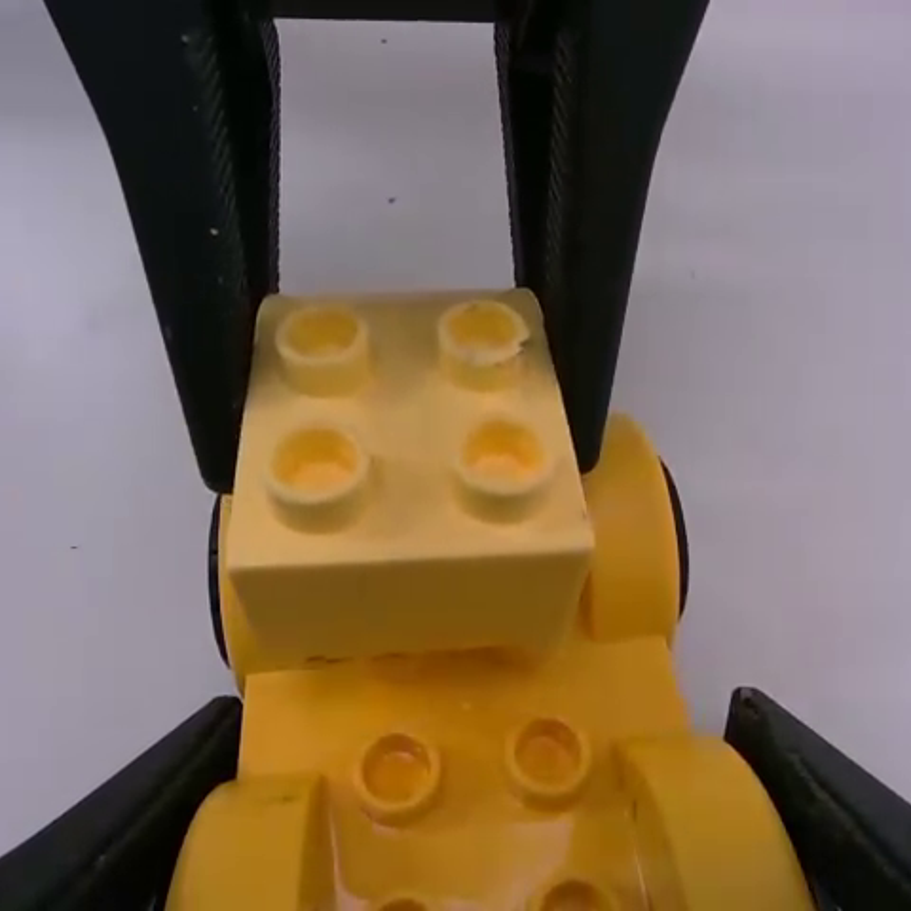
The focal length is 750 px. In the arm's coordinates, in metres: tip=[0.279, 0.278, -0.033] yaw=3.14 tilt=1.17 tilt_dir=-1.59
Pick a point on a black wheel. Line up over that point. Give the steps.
Black wheel: at (678, 513)
Where the gripper would land: (486, 737)
Error right in the image ≈ 0.025 m
Error up in the image ≈ 0.024 m
Image right, in the arm's axes = (cos(yaw), sin(yaw)) = (cos(3.14), sin(3.14)) = (-1.000, 0.002)
Image up, in the arm's axes = (-sin(yaw), cos(yaw)) = (-0.002, -1.000)
Move = error right * image right + error up * image up = 0.025 * (-1.000, 0.002) + 0.024 * (-0.002, -1.000) = (-0.025, -0.024) m
New position = tip + move = (0.279, 0.278) + (-0.025, -0.024) = (0.254, 0.254) m
Length of the move = sqrt((-0.025)^2 + (-0.024)^2) = 0.035 m
Already lined up (within 0.02 m)? 0.035 >= 0.02, so no
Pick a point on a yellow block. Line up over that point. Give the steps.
Yellow block: at (409, 517)
Where the gripper would land: (486, 737)
Error right in the image ≈ -0.008 m
Error up in the image ≈ 0.005 m
Image right, in the arm's axes = (cos(yaw), sin(yaw)) = (cos(3.14), sin(3.14)) = (-1.000, 0.002)
Image up, in the arm's axes = (-sin(yaw), cos(yaw)) = (-0.002, -1.000)
Move = error right * image right + error up * image up = -0.008 * (-1.000, 0.002) + 0.005 * (-0.002, -1.000) = (0.008, -0.005) m
New position = tip + move = (0.279, 0.278) + (0.008, -0.005) = (0.287, 0.273) m
Length of the move = sqrt(0.008^2 + (-0.005)^2) = 0.009 m
Already lined up (within 0.02 m)? 0.009 < 0.02, so yes
